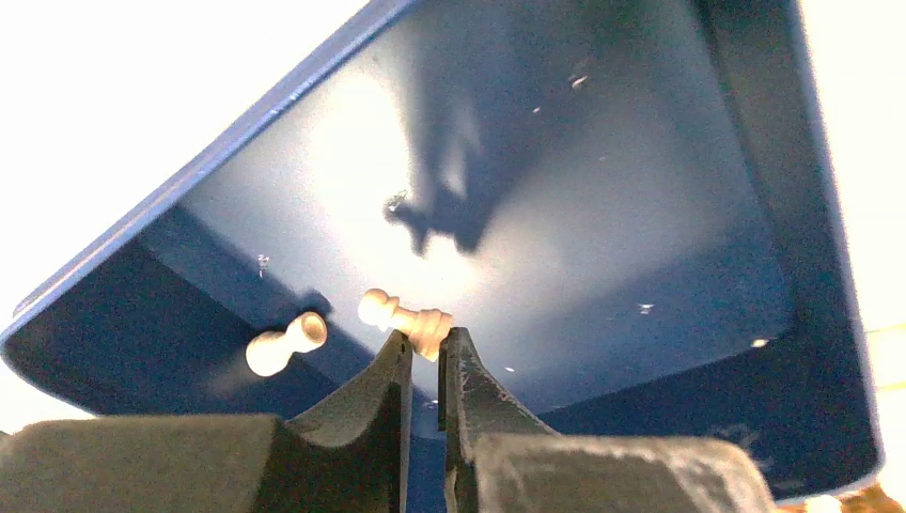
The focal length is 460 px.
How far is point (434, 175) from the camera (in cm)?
13.8
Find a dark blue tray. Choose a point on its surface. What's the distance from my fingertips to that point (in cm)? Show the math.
Where the fingertips would meet: pixel (435, 338), depth: about 14.8 cm
Dark blue tray: pixel (539, 165), depth: about 13.4 cm
Forward = object depth - fingertip depth = 13.4 - 14.8 = -1.4 cm
Right of the fingertips: about 3.1 cm
Down from the fingertips: about -5.3 cm
Straight-line distance = sqrt(forward^2 + right^2 + down^2) = sqrt((-1.4)^2 + 3.1^2 + (-5.3)^2) = 6.3 cm
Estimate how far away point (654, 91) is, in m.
0.118
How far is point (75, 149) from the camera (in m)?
0.140
